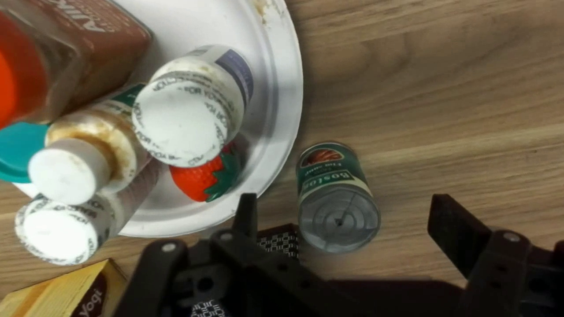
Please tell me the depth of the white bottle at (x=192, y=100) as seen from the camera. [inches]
around 5.0 in
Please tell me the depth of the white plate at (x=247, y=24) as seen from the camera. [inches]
around 7.3 in
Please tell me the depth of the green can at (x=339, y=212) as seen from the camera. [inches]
around 6.9 in
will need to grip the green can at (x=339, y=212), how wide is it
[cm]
around 4.1 cm
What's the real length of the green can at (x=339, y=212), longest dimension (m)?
around 0.073 m
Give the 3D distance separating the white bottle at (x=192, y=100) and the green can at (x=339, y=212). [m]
around 0.097 m
